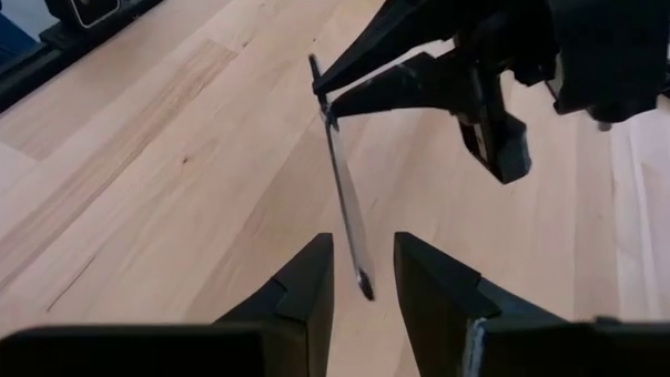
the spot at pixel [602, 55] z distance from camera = 13 centimetres.
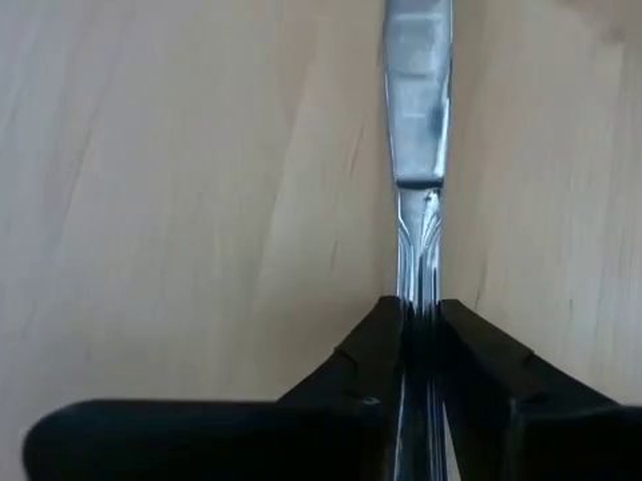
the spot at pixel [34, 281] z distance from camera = 10 centimetres.
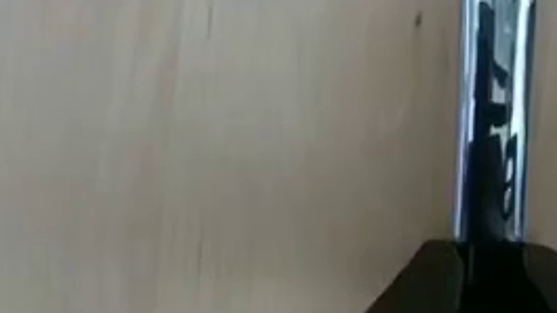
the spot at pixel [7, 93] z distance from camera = 11 centimetres.
